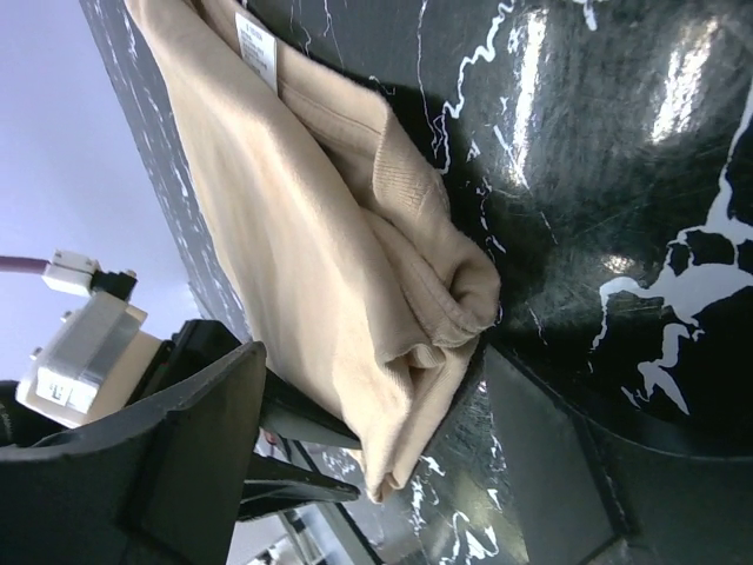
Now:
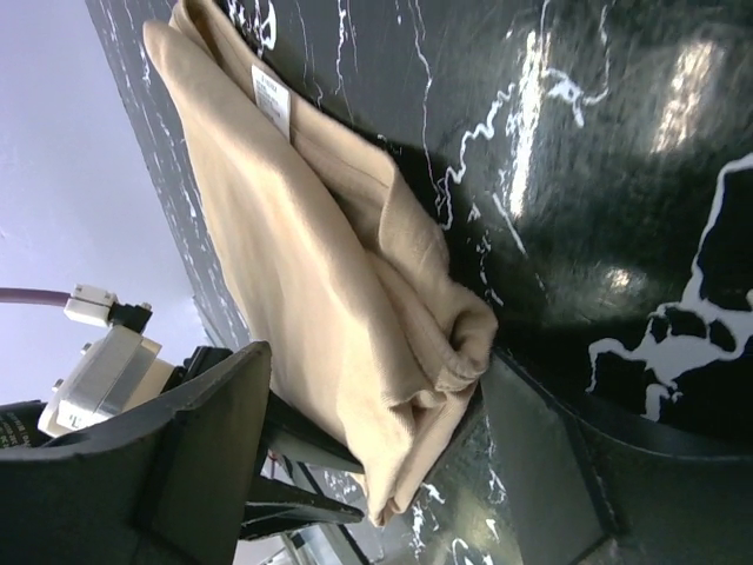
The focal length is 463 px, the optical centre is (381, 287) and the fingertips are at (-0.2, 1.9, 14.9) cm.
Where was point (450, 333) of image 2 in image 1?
[449, 284]
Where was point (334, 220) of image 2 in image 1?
[325, 172]
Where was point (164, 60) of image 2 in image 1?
[143, 12]
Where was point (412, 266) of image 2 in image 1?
[409, 214]
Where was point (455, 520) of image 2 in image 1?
[456, 493]
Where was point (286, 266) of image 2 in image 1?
[277, 229]
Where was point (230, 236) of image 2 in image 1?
[219, 204]
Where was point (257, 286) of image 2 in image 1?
[248, 256]
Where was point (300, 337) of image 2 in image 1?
[294, 305]
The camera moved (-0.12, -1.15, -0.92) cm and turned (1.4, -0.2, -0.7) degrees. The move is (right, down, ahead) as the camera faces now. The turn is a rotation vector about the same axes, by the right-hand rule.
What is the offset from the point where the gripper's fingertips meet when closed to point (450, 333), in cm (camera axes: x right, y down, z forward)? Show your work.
Match in image 1: (449, 284)
Lens distortion: small
With the camera's turn undone = (449, 284) rotated by (-1.4, 0.2, 0.7) degrees = (451, 296)
Disparity in y = 296 − 333 = -37 px
Pixels from centre = 296 − 287 = 9 px
Depth = (focal length × move down − pixels from centre × move ahead) ÷ disparity = (463 × (-1.15) − 9 × (-0.92)) ÷ (-37) = (-532.45 − (-8.28)) ÷ (-37) = -524.17 ÷ (-37) = 14.2 cm
Right of the camera = (x − centre x) × depth ÷ focal length = (450 − 381) × 14.2 ÷ 463 = 2.1 cm
Down from the camera = (y − centre y) × depth ÷ focal length = (333 − 287) × 14.2 ÷ 463 = 1.4 cm
Offset = (right, down, depth) − fingertips = (2.1, 1.4, 14.2) − (-0.2, 1.9, 14.9) = (2.3, -0.5, -0.7) cm
Between the fingers? maybe
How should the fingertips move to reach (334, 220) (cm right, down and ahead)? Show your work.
Match in image 1: (325, 172)
Lens distortion: small
With the camera's turn undone = (325, 172) rotated by (-1.4, 0.2, 0.7) degrees = (328, 183)
Disparity in y = 183 − 220 = -37 px
Pixels from centre = 183 − 287 = -104 px
Depth = (focal length × move down − pixels from centre × move ahead) ÷ disparity = (463 × (-1.15) − (-104) × (-0.92)) ÷ (-37) = (-532.45 − 95.68) ÷ (-37) = -628.13 ÷ (-37) = 17.0 cm
Right of the camera = (x − centre x) × depth ÷ focal length = (334 − 381) × 17.0 ÷ 463 = -1.7 cm
Down from the camera = (y − centre y) × depth ÷ focal length = (220 − 287) × 17.0 ÷ 463 = -2.5 cm
Offset = (right, down, depth) − fingertips = (-1.7, -2.5, 17.0) − (-0.2, 1.9, 14.9) = (-1.5, -4.4, 2.1) cm
Between the fingers? no
